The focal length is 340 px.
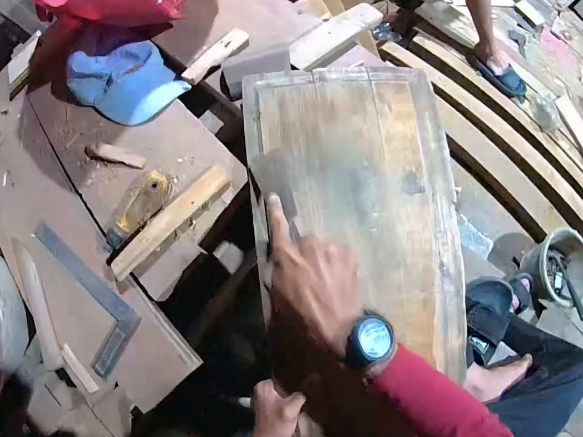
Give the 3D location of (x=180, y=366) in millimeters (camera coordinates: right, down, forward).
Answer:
(-147, 191, 399)

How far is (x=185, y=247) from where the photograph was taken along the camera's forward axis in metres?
0.431

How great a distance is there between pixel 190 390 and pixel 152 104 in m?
0.827

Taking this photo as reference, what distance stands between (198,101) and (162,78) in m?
0.073

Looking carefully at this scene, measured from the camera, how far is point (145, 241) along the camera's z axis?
1.354 ft

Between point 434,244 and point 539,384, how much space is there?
0.414 metres

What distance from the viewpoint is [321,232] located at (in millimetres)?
422

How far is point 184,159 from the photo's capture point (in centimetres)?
46.2

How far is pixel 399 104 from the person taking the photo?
43.7 centimetres

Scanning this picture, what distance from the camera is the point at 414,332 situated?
1.346ft

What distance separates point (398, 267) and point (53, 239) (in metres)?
0.516

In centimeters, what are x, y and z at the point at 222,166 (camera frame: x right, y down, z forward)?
(-9.1, -7.0, 43.9)

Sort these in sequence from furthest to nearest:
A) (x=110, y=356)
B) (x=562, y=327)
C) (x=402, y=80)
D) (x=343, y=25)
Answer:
(x=562, y=327), (x=343, y=25), (x=402, y=80), (x=110, y=356)

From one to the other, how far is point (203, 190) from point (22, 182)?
1.251ft

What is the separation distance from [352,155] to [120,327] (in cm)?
38.8

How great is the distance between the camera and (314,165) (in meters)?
0.429

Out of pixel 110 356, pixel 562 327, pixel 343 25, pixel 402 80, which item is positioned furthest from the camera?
pixel 562 327

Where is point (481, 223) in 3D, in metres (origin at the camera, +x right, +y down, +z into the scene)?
(0.752, 0.005, 1.205)

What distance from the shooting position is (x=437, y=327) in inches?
16.30

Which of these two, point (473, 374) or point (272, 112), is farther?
point (473, 374)

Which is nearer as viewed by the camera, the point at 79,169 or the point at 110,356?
the point at 110,356

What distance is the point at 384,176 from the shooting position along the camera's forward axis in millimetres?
430

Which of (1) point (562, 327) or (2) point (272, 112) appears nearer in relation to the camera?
(2) point (272, 112)
